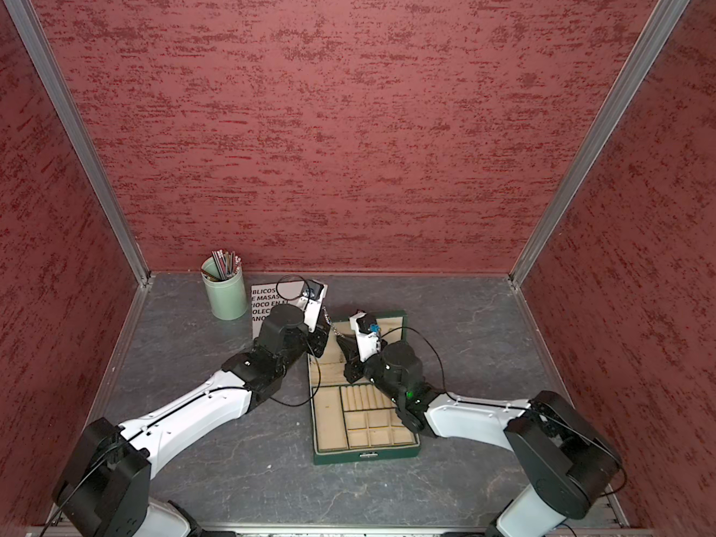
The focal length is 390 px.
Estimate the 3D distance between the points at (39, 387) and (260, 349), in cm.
51.1
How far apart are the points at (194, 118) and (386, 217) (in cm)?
55.0
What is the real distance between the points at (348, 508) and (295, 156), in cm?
80.7
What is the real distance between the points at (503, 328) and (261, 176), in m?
0.785
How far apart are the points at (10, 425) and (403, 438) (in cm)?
77.2
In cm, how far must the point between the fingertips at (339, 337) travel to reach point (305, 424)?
22.7
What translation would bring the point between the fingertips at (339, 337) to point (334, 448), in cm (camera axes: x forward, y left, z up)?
-4.2, 1.2, -23.4
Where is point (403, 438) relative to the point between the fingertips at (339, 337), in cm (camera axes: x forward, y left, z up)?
-2.5, -13.7, -21.7
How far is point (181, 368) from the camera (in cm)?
102.4
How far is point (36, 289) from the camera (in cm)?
79.3
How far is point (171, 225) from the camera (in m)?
1.131
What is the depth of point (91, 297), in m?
0.984
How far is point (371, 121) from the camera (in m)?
0.891
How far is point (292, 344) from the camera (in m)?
0.634
